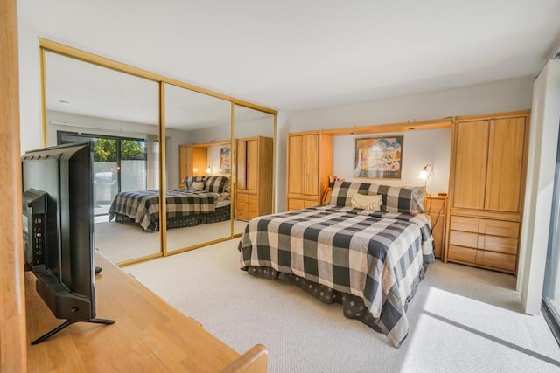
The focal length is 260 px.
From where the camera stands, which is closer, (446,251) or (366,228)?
(366,228)

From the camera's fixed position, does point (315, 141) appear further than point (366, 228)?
Yes

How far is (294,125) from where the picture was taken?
5234 millimetres

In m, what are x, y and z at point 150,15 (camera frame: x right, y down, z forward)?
(-1.01, -1.33, 1.98)

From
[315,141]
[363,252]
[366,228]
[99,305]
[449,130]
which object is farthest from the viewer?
[315,141]

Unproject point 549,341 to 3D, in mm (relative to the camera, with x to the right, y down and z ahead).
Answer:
(1989, 1145, 1896)

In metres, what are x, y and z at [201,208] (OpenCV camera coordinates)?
(-1.34, 0.38, 4.40)

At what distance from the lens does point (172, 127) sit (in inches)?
142

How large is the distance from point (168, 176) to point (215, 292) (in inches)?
70.9

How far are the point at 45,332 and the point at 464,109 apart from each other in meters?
4.49

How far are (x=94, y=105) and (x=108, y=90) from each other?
0.80 feet

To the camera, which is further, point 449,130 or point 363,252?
point 449,130

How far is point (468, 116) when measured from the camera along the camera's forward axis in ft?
10.5

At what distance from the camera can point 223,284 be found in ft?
8.91

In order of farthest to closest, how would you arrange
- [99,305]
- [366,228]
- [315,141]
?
[315,141] → [366,228] → [99,305]

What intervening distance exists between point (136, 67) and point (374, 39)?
2617 mm

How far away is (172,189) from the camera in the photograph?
12.0 ft

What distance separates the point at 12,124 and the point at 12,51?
0.34 ft

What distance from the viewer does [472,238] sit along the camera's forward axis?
3221 millimetres

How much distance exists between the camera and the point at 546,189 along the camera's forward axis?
2.18m

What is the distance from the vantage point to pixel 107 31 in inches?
88.2

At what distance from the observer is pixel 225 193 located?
174 inches

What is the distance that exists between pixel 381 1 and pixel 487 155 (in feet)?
7.93
